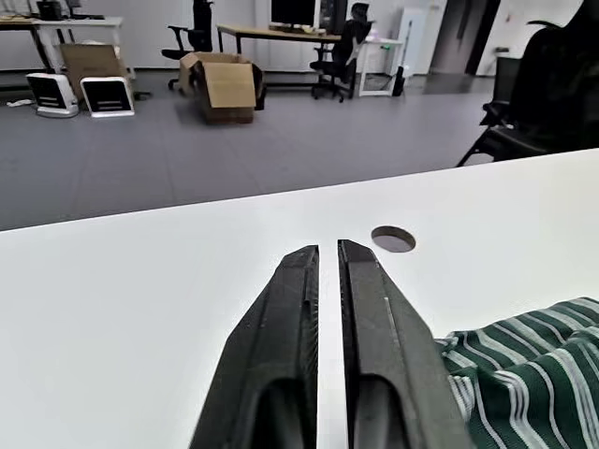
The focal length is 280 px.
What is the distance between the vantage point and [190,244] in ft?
1.054

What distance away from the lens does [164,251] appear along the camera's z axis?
12.25 inches

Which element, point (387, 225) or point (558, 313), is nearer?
point (558, 313)

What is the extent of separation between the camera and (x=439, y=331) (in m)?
0.245

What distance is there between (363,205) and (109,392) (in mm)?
336

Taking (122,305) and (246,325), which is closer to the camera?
(246,325)

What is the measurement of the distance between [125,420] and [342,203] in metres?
0.322

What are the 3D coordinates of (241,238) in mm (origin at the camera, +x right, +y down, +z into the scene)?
(-81, -3, 336)

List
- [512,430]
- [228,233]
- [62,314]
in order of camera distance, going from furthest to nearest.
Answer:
[228,233] → [62,314] → [512,430]

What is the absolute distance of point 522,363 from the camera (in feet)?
0.659

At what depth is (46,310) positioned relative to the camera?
24.6 cm

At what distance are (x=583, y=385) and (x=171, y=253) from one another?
0.365m

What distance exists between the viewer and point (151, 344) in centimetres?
23.1

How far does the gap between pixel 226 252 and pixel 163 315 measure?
93 millimetres

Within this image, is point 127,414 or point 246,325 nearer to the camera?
point 246,325

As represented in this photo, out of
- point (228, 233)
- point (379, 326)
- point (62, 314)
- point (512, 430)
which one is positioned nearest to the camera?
point (379, 326)

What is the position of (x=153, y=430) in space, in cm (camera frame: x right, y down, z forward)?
(-10.3, 12.6, 18.8)

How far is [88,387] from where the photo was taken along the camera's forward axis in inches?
7.99

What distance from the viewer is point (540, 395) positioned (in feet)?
0.589

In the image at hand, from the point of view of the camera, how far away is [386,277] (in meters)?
0.075

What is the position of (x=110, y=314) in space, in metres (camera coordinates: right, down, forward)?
(-0.174, 0.065, 0.249)

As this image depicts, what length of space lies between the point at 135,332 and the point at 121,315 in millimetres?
24

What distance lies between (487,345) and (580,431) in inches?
2.77
